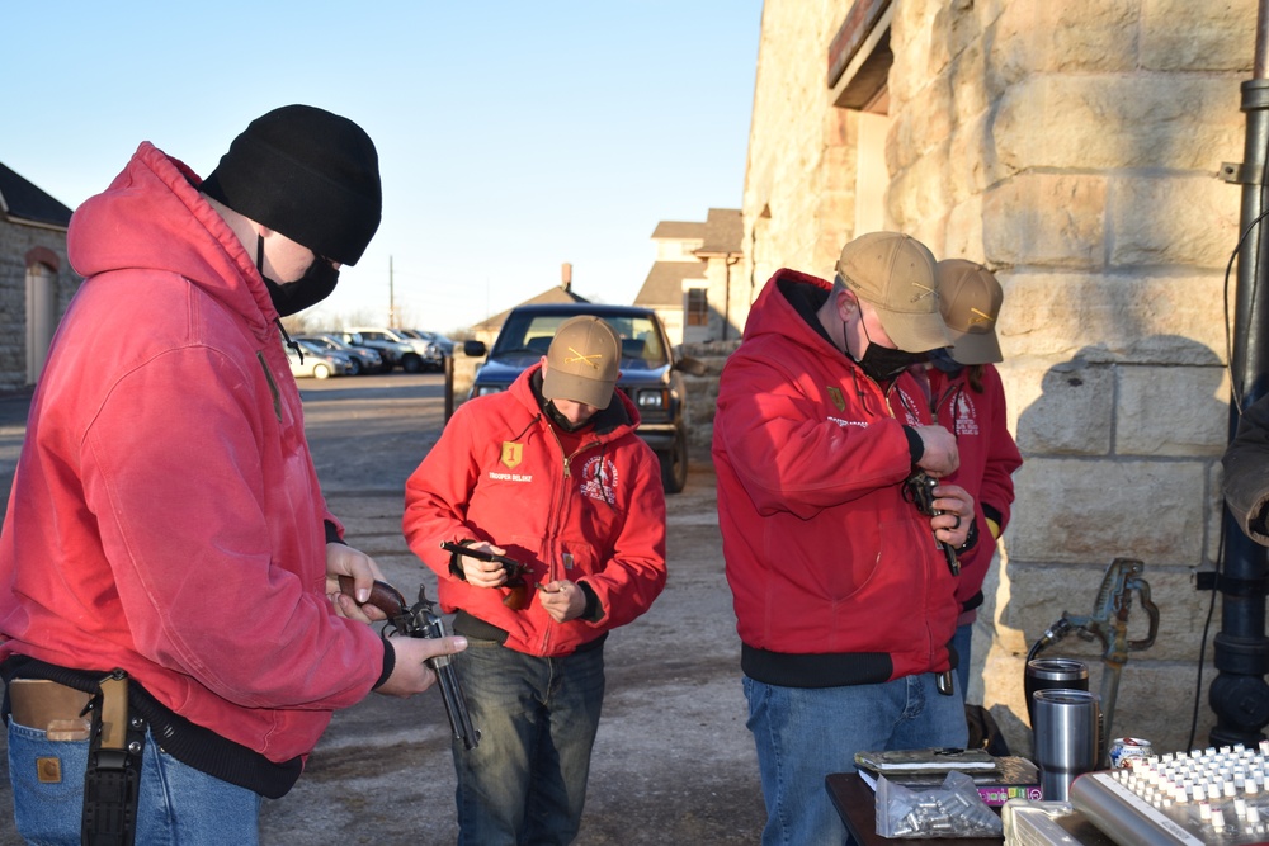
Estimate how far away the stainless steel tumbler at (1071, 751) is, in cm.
224.8
